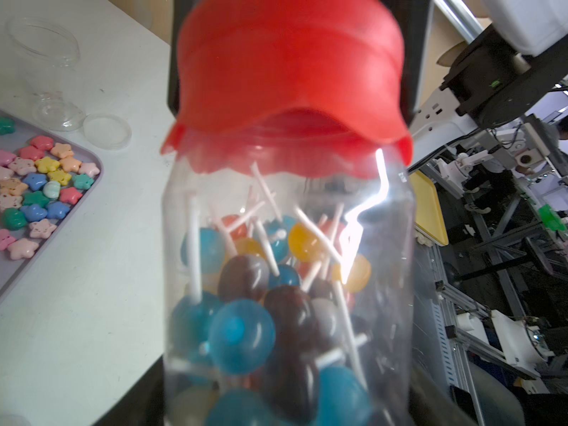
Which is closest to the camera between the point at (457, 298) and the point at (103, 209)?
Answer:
The point at (103, 209).
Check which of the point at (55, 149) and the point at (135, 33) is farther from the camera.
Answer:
The point at (135, 33).
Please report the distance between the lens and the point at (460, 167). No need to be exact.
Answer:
Approximately 1195 mm.
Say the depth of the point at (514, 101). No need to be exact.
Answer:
Approximately 294 mm.
